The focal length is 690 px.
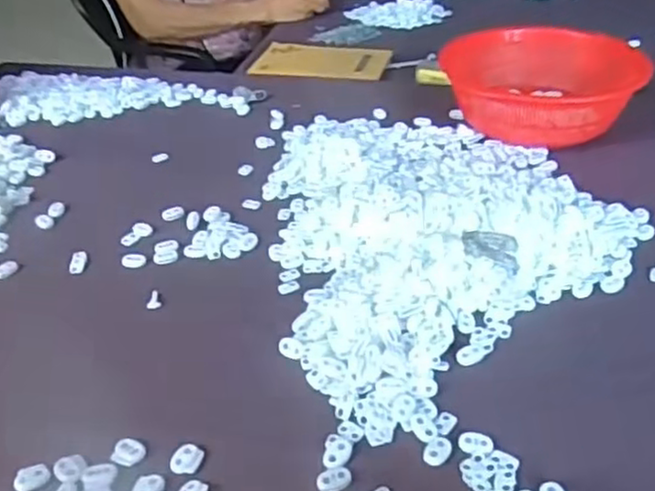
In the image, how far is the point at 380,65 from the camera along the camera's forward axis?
107.7 centimetres

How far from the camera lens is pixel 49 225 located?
723mm

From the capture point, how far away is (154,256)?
26.23 inches

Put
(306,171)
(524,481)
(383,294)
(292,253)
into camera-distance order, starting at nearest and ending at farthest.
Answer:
(524,481) < (383,294) < (292,253) < (306,171)

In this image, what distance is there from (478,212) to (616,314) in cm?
14.7

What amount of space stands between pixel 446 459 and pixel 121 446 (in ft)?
0.726

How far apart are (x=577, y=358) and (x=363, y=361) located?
0.169 m

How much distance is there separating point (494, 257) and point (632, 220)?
0.172 metres

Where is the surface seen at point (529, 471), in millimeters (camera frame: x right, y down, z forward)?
(131, 146, 446)

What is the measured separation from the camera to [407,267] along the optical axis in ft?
1.945

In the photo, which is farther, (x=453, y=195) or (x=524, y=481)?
(x=453, y=195)

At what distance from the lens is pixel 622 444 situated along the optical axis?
46.5cm

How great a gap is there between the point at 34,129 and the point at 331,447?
0.669 m

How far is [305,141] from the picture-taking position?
83.1 centimetres

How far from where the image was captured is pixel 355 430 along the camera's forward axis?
47.8 cm

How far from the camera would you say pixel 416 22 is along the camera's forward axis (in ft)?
4.202

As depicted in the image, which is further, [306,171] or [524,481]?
[306,171]

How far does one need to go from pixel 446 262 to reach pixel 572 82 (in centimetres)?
44.5

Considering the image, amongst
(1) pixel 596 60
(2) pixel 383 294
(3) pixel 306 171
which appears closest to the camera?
(2) pixel 383 294

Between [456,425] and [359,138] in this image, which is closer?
[456,425]

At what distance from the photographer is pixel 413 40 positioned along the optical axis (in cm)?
122.6

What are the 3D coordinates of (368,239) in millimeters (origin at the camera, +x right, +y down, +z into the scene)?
(38, -6, 648)

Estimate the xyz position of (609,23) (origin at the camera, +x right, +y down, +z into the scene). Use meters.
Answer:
(0.533, -0.420, 1.301)
